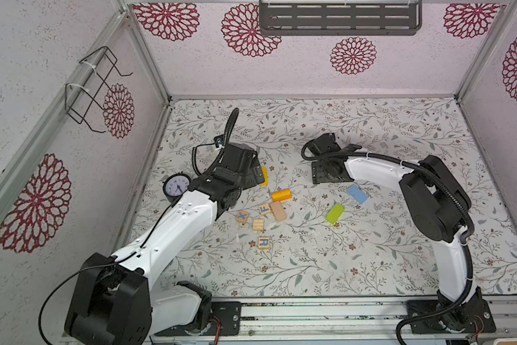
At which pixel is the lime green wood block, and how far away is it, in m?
(332, 216), 0.920 m
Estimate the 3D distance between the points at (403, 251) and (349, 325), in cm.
24.2
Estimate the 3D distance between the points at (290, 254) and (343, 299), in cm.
17.5
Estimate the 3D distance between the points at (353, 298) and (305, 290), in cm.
12.2
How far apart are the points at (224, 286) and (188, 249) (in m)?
0.15
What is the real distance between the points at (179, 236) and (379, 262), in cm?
56.4
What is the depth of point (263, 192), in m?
0.98
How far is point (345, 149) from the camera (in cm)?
76.0
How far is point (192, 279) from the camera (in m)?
0.82
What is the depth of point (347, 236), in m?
0.89
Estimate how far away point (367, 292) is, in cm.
79.6
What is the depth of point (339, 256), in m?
0.85
